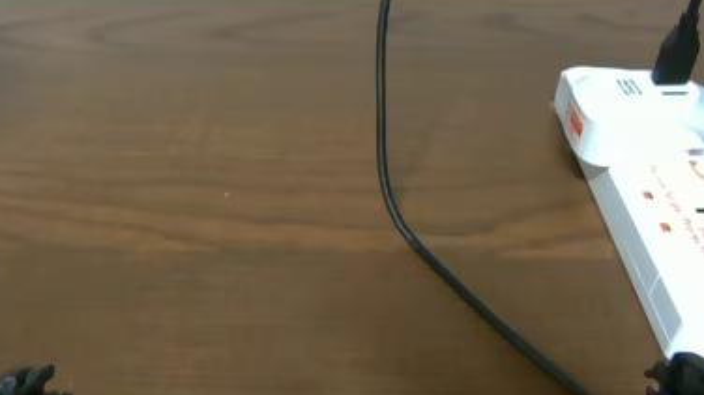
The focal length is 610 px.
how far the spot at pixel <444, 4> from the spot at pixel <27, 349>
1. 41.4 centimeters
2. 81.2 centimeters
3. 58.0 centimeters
1

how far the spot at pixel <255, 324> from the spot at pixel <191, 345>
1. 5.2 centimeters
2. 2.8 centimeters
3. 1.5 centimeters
2

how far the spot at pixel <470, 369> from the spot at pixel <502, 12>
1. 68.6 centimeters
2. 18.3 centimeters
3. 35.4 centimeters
3

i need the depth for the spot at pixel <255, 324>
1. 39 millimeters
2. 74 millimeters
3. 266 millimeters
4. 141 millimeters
3

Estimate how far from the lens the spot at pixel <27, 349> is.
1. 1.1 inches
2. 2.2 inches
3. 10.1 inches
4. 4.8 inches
3

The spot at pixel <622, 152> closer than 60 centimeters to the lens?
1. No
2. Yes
2

